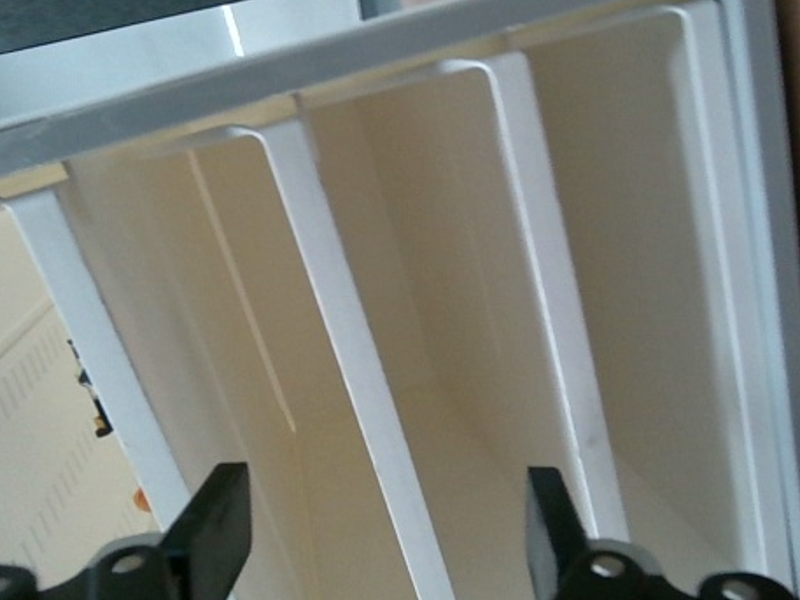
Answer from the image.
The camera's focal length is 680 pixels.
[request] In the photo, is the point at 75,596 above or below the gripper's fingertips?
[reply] Below
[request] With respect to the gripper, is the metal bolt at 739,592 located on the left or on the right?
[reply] Right
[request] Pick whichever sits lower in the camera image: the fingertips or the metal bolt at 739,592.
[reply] The metal bolt at 739,592
